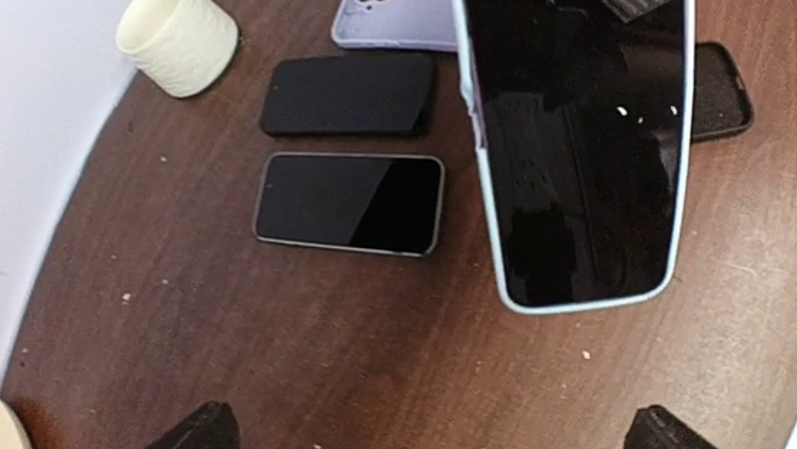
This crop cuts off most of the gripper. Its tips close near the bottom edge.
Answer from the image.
1. In the eye-in-hand camera, how far vertically is the lilac case @ (394,13) from the gripper's approach line, in cm?
up by 6.2
2. Please report the distance between the fingertips and the bare phone @ (350,205). [cm] Number only.
26.5
3. The gripper must shift which way to line up with the lilac case @ (394,13), left or right?
left
4. Along the approach direction, how far is the lilac case @ (394,13) past the fingertips, in cm? Number only.
36.2
